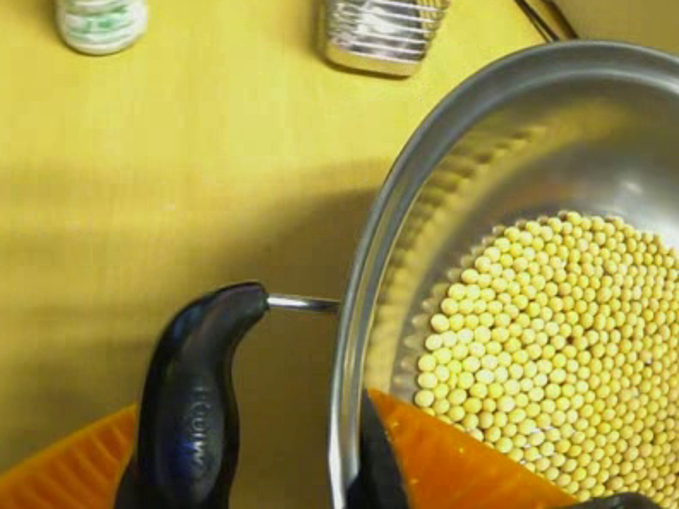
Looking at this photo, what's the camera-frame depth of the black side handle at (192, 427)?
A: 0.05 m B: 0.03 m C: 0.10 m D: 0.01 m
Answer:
C
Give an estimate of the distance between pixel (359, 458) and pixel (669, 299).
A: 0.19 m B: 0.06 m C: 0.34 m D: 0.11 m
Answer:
A
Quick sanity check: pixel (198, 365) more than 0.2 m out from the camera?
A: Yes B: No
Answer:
B
